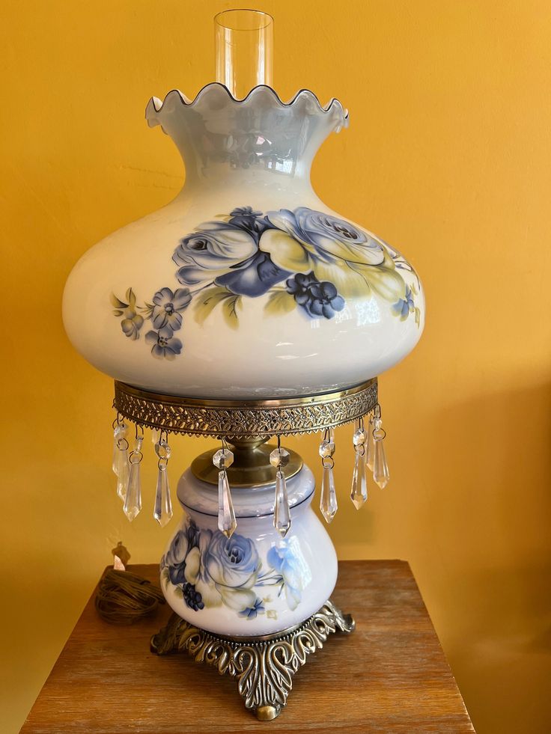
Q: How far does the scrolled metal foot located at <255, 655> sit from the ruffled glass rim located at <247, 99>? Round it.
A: Approximately 0.57 meters.
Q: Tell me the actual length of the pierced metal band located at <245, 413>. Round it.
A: Roughly 0.23 meters.
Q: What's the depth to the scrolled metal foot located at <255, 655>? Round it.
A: Close to 0.88 meters.
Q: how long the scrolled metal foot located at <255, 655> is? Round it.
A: I'd say 0.22 meters.
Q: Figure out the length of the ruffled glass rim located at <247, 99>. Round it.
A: Maybe 0.18 meters.
